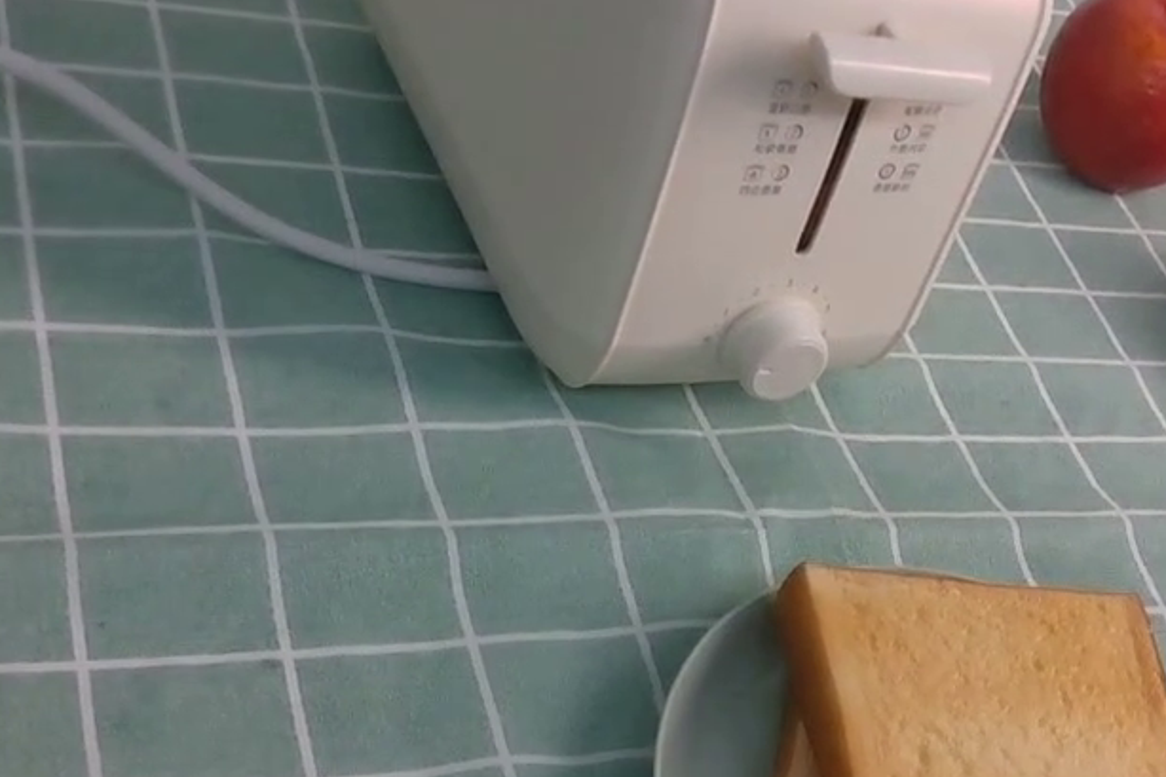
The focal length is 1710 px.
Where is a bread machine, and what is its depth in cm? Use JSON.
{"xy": [709, 75], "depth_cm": 43.0}
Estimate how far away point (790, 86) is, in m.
0.444
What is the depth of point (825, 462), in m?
0.560
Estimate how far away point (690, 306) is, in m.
0.492
